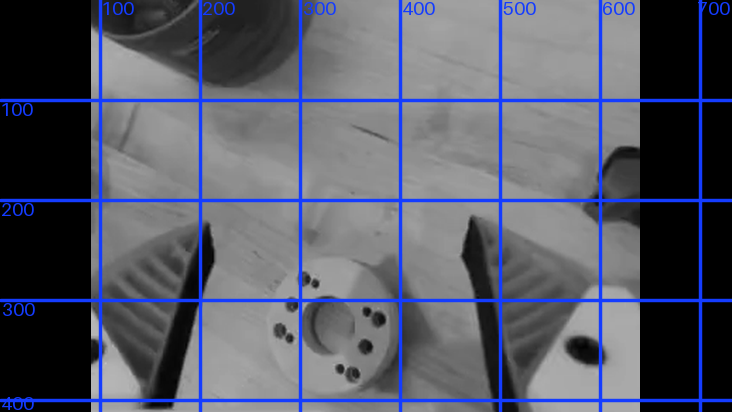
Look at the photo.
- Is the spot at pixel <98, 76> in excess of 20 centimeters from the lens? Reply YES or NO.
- YES
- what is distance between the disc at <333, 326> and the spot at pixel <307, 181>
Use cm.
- around 10.8 centimeters
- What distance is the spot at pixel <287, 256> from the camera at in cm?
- around 37.3 centimeters
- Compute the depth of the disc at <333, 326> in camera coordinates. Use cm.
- around 34.9 centimeters
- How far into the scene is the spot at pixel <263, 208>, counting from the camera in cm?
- around 38.7 centimeters
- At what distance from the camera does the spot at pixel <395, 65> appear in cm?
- around 37.9 centimeters
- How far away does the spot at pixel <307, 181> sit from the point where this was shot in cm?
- around 38.1 centimeters
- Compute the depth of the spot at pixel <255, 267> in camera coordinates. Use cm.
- around 37.9 centimeters
